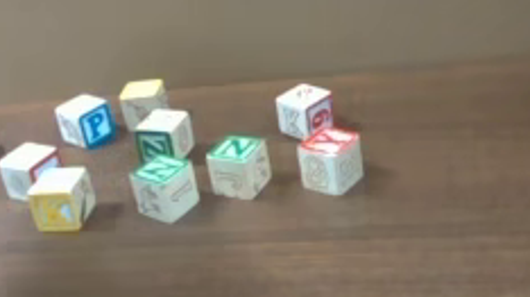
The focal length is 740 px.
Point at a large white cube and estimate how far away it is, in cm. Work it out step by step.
Location: (164, 182)
Edges: (134, 189), (198, 189)
Apparent size = 198 - 134 = 64 px
Actual size ≈ 4.0 cm
Depth = focal length × actual size / apparent size = 740 × 4.0 / 64 = 46.2 cm
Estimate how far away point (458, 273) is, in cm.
38.4
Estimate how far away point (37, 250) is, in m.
0.46
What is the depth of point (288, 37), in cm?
63.4
